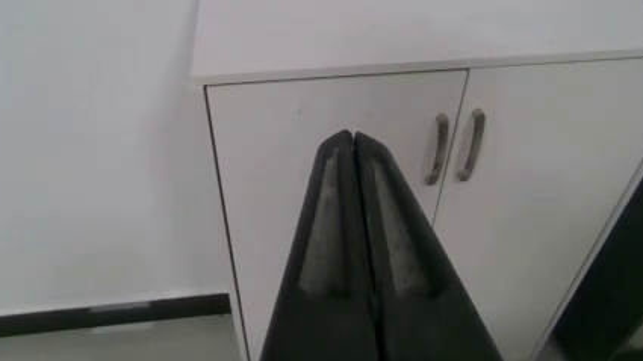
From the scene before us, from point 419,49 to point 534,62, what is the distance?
0.12 meters

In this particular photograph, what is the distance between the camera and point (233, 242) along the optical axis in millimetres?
659

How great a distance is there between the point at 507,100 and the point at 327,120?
7.74 inches

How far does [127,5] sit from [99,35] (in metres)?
0.06

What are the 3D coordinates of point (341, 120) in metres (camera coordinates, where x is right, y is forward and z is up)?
(0.020, 0.517, 0.064)

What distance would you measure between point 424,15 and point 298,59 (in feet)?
0.58

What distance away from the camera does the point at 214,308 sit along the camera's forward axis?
114.4 centimetres

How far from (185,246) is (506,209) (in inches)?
24.90

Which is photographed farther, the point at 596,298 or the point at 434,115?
the point at 596,298

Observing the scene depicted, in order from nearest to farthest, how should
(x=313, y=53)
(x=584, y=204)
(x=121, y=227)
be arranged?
(x=313, y=53), (x=584, y=204), (x=121, y=227)

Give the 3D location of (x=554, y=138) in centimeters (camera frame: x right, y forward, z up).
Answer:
(27.5, 58.4, 5.0)

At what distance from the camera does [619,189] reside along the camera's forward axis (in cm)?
66.4

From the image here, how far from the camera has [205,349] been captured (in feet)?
3.60

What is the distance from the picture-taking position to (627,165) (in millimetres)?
635

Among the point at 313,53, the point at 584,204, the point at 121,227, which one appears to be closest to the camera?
the point at 313,53

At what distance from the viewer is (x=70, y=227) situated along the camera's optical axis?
0.92 meters

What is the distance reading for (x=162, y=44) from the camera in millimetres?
711

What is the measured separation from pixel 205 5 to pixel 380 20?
0.21 m

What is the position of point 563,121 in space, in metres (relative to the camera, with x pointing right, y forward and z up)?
(0.278, 0.566, 0.068)

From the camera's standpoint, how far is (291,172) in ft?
1.88

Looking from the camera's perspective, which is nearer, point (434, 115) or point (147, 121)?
point (434, 115)

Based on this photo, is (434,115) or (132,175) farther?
(132,175)

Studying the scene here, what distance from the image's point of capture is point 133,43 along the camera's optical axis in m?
0.70
